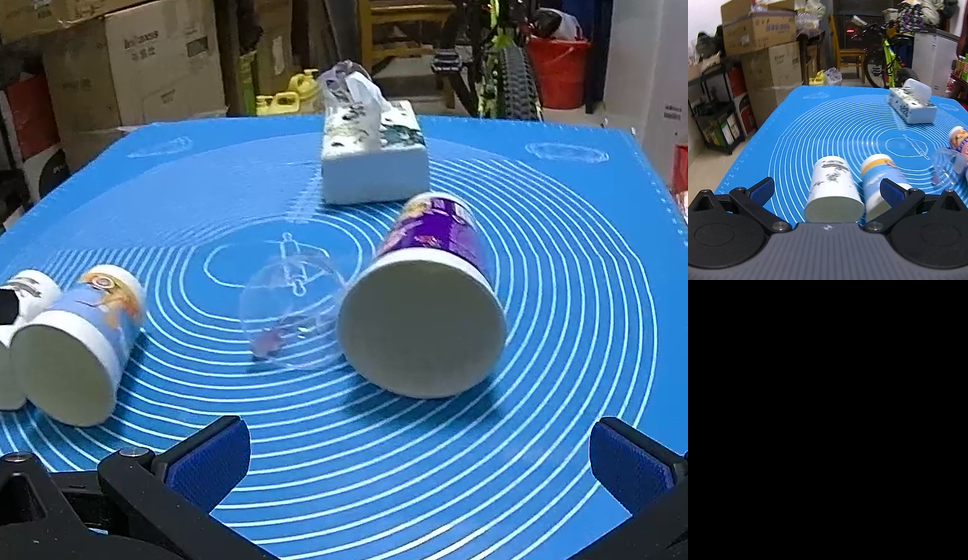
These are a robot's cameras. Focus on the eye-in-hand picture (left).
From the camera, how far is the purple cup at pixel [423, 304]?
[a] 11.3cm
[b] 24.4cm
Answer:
b
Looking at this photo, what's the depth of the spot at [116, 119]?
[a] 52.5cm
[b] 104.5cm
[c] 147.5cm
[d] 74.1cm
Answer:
b
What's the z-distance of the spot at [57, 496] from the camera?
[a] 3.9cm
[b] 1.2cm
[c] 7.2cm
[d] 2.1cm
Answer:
c
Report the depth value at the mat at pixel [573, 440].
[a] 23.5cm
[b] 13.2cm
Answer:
a
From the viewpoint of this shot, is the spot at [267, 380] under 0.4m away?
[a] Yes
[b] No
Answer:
a
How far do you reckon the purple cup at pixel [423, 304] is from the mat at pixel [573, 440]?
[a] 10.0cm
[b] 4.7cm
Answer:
a
